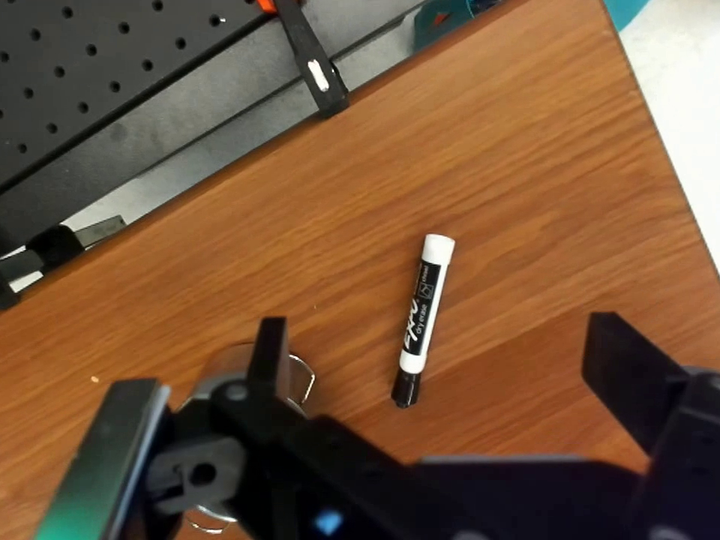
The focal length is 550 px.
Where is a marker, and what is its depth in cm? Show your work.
Pixel: (423, 308)
Edges: (399, 407), (441, 235)
Size in pixels = sqrt((441 - 399)**2 + (407 - 235)**2) = 177 px
Actual size ~ 12.4 cm
Distance from the camera = focal length * actual size / size in pixels = 550 * 12.4 / 177 = 38.5 cm
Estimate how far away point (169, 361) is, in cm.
39.1
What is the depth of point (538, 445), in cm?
39.9
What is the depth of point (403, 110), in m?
0.340
